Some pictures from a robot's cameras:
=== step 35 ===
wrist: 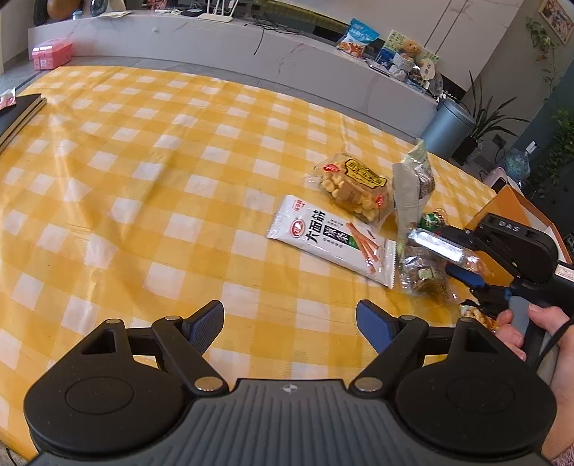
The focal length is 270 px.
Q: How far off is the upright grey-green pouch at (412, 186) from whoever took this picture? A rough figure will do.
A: 273 mm
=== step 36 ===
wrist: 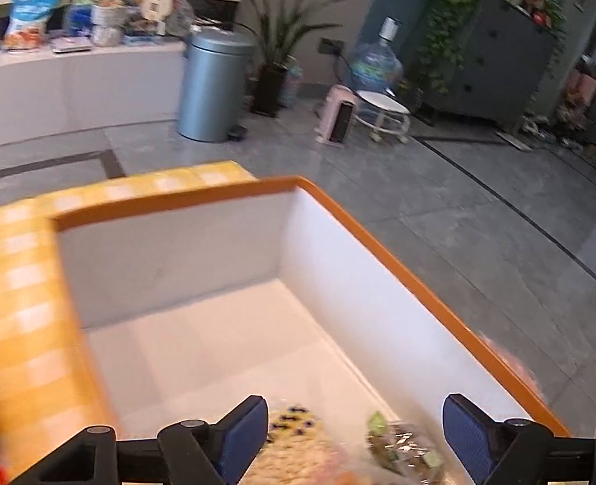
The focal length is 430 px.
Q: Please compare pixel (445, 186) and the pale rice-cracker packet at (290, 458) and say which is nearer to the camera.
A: the pale rice-cracker packet at (290, 458)
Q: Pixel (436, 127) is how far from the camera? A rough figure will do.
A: 2577 mm
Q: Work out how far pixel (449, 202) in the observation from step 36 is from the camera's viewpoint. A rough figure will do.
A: 1704 mm
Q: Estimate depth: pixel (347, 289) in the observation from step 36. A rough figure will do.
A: 346 mm
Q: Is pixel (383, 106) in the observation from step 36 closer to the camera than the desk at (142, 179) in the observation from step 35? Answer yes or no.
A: no
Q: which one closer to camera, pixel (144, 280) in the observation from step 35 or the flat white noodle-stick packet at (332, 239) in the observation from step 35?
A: pixel (144, 280) in the observation from step 35
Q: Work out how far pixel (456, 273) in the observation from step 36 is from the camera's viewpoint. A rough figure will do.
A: 1293 mm
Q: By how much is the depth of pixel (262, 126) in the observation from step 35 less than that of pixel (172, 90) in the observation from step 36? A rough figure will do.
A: 1211 mm
